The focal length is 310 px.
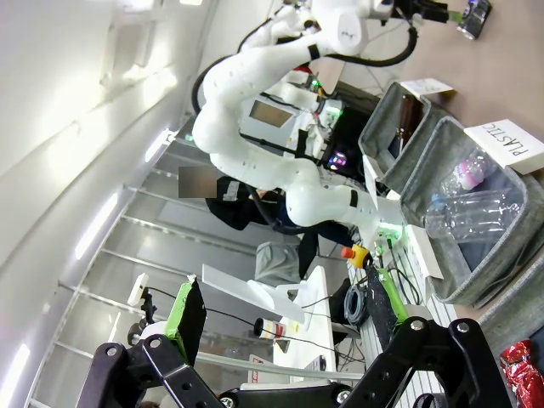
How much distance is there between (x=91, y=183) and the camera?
269.8 centimetres

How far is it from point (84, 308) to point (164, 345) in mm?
2913

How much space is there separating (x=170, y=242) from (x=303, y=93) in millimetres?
2330

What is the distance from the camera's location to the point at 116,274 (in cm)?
275.9

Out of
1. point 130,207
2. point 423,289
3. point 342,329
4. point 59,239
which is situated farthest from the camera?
point 130,207

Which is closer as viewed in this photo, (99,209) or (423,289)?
(423,289)

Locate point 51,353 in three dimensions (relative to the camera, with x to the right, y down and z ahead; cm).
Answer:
(-179.2, 116.4, 194.2)

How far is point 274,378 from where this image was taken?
1070 mm

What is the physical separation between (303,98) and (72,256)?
2.50 metres

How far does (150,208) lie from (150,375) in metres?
3.71

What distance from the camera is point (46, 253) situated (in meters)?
2.13

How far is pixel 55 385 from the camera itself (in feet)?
5.79

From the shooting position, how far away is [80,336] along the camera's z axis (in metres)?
2.17

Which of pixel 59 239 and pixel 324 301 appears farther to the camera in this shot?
pixel 59 239

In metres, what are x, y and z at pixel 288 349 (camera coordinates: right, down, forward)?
(0.094, 0.593, 1.258)

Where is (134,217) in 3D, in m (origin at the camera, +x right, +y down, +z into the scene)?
(-1.527, 0.047, 3.363)

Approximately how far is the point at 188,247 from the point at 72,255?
1248 millimetres

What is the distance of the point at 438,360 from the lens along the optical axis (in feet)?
0.29

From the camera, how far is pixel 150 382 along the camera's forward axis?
8.7 cm

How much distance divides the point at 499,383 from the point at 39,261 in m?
2.79

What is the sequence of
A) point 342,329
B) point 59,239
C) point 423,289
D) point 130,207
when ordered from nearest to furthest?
point 423,289 < point 342,329 < point 59,239 < point 130,207

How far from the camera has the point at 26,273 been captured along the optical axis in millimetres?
1876

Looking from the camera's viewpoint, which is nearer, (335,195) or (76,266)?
(335,195)
